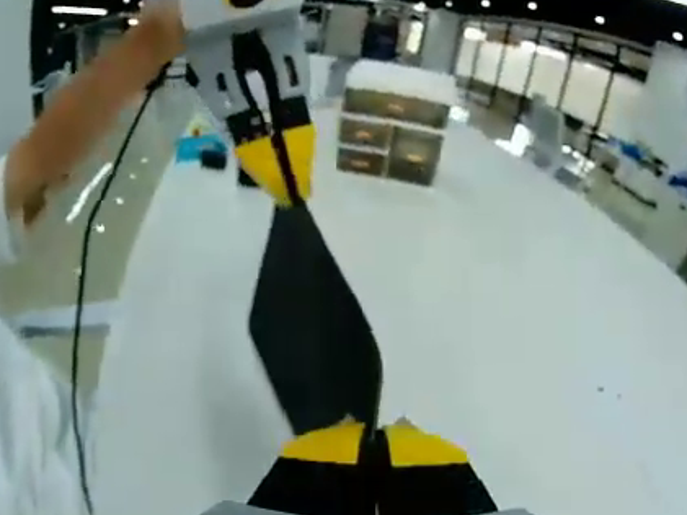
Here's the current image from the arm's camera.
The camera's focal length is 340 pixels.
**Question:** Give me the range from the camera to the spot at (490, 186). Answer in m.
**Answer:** Somewhere near 0.824 m.

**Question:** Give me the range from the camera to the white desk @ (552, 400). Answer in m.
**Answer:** Somewhere near 0.323 m.

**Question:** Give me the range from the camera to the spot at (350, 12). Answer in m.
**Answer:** Somewhere near 5.178 m.

